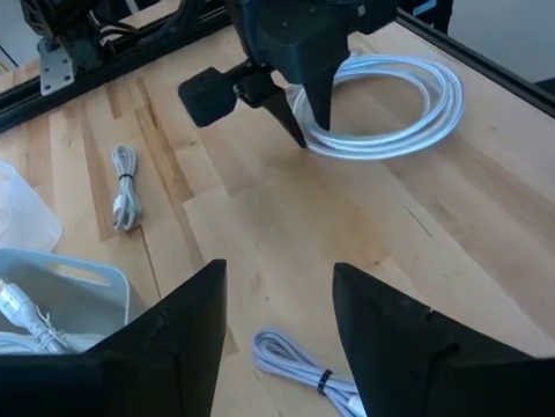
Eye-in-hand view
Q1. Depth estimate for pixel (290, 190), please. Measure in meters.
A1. 0.341 m or so.

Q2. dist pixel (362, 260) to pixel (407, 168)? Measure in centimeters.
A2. It comes to 9.7 cm.

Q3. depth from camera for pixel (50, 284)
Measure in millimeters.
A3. Roughly 282 mm.

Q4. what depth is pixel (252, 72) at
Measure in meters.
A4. 0.305 m from the camera.

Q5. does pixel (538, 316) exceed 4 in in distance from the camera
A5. Yes

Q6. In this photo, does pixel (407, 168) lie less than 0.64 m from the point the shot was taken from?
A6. Yes

